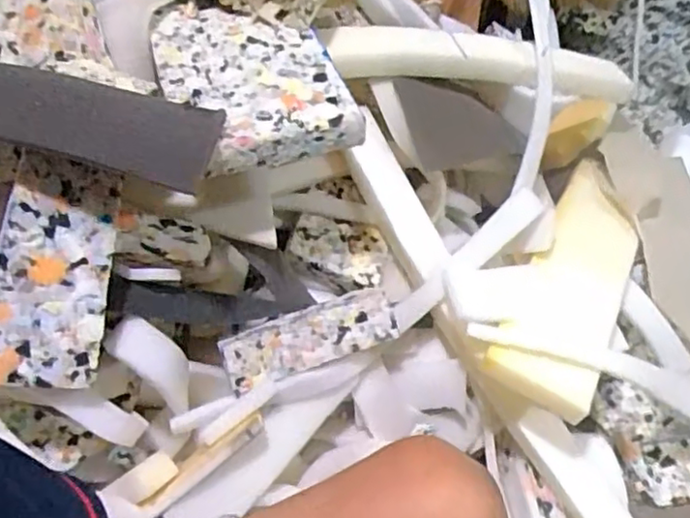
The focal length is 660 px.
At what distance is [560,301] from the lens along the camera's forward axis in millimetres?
732

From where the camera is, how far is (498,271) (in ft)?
2.434

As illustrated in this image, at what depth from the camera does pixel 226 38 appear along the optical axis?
668 millimetres

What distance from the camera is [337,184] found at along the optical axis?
799 mm

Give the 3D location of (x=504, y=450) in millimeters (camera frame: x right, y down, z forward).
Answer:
(194, 233, 804)

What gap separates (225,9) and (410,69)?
215 mm

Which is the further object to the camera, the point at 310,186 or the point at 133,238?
the point at 310,186

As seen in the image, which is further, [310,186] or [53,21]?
[310,186]

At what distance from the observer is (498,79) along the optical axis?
80.0 cm

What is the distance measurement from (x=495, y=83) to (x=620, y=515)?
1.690ft

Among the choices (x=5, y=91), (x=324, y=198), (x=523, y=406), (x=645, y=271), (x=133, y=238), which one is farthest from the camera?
(x=645, y=271)

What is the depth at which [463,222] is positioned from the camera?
0.946 m

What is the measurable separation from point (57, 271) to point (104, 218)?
0.060 meters

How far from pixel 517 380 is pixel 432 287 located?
137 mm

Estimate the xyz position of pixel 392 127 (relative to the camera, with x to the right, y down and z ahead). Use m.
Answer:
(0.058, -0.159, 0.800)

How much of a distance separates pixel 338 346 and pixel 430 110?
0.321 m

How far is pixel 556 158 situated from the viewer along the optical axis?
101.8cm

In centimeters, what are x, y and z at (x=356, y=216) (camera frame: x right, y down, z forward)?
(1.4, -5.1, 79.3)

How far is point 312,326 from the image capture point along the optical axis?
27.49 inches

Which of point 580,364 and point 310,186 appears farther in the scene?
point 310,186

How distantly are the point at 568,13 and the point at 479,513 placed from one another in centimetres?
111.9

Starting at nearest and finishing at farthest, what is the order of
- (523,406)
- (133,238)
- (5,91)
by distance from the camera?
(5,91)
(133,238)
(523,406)

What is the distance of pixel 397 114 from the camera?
31.11 inches
